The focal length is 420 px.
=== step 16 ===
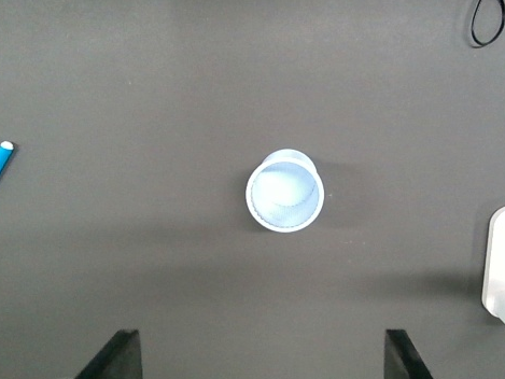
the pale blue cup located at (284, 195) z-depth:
57.1 cm.
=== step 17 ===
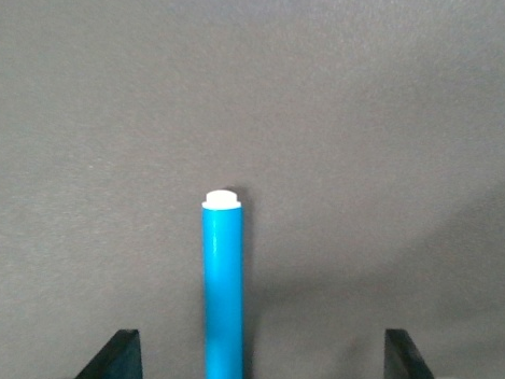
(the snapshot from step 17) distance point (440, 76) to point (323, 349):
12.2 cm.
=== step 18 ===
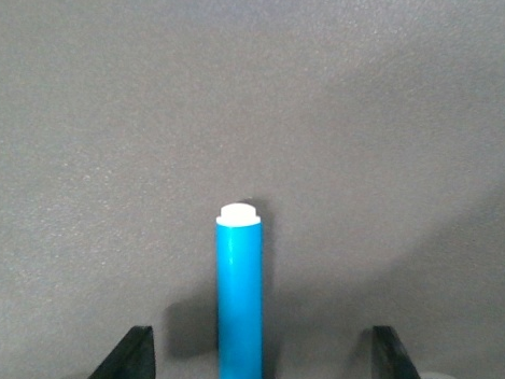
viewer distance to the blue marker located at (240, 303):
14.2 cm.
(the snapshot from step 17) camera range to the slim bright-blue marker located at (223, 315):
16.8 cm.
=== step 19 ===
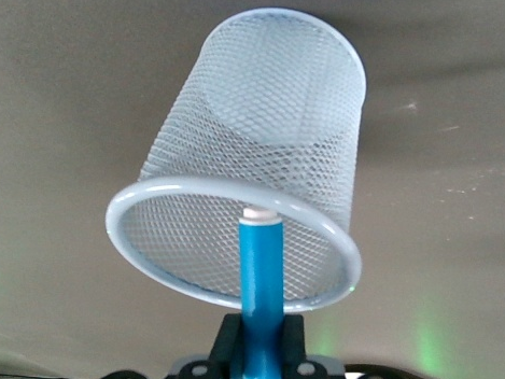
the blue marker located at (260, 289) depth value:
14.0 cm.
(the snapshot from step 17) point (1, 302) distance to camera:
18.9 cm.
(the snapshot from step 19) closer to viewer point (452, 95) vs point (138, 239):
Point (138, 239).
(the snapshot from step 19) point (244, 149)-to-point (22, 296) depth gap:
41.9 cm.
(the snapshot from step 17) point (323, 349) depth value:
17.5 cm.
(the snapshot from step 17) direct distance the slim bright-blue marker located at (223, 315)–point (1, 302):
10.1 cm.
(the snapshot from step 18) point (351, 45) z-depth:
14.2 cm.
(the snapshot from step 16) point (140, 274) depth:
62.7 cm.
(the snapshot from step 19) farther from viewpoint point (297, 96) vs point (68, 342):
Point (68, 342).
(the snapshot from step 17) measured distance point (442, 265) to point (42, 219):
17.0 cm.
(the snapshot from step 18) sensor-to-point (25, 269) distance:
16.3 cm.
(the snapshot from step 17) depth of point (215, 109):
17.1 cm.
